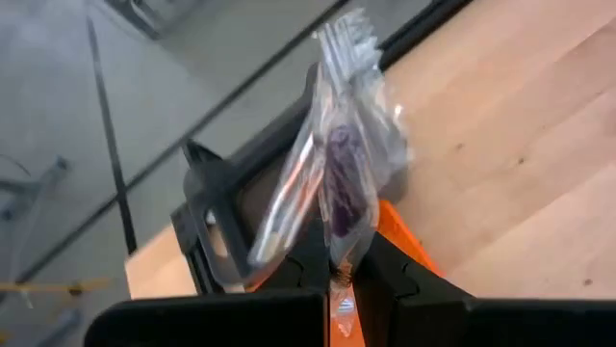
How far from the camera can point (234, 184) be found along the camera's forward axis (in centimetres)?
36.1

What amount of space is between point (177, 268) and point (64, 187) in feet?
7.46

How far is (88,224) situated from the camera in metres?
1.85

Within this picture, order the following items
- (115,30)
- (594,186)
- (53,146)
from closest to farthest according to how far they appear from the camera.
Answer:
(594,186), (53,146), (115,30)

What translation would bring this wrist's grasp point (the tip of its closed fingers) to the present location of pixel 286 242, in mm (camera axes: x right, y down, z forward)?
(-33, 43, 184)

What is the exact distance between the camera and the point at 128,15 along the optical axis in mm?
2136

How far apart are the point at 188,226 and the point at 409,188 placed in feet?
0.81

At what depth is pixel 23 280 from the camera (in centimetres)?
191.6

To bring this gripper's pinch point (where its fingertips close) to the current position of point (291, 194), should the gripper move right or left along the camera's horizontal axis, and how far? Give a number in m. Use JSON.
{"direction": "left", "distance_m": 0.029}

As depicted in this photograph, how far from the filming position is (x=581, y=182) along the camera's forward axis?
0.24 m

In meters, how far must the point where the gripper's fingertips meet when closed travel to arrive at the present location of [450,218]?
0.20

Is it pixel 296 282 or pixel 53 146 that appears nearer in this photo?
pixel 296 282

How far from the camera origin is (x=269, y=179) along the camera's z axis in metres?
0.36

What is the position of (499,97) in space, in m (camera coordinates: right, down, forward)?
(0.179, -0.075, 0.294)

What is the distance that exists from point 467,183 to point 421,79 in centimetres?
12.5

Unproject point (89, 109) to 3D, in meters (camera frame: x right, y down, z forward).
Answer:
(-1.651, -0.500, 2.300)

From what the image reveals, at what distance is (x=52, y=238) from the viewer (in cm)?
194.8

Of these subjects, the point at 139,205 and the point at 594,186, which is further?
the point at 139,205

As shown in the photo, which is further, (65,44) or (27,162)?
(65,44)

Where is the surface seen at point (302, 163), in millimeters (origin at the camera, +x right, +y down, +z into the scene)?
(-7, -12, 296)

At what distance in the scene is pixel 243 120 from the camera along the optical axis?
160.8 cm

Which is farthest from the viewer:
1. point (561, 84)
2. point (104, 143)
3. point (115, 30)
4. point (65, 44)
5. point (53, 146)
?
point (65, 44)

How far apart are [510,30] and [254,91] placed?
146.1cm

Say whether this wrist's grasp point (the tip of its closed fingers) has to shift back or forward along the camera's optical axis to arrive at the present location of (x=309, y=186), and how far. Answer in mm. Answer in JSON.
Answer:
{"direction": "forward", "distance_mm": 188}

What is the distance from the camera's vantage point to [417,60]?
34.4 cm

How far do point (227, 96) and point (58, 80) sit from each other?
2.02 meters

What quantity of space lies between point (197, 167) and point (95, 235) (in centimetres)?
186.4
